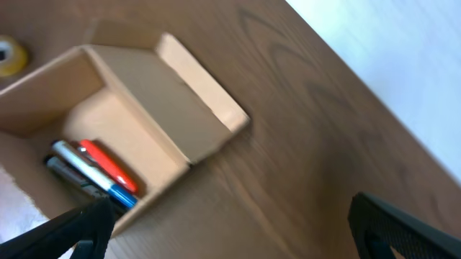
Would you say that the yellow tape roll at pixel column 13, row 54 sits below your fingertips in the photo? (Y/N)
N.

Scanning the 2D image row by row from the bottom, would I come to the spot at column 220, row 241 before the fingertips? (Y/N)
Y.

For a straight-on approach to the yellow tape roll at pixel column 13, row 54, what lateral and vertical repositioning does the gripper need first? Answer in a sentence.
The move is 31.5 cm to the left and 3.0 cm up.

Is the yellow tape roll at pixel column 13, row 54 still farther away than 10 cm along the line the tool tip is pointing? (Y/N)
Y

